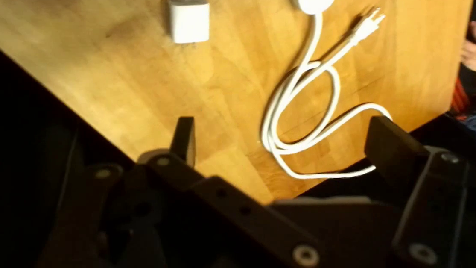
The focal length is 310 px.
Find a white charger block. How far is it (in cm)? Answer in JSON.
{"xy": [190, 8], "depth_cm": 32.4}
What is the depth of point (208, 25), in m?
0.342
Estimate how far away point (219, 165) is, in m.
0.536
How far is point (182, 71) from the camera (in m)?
0.398
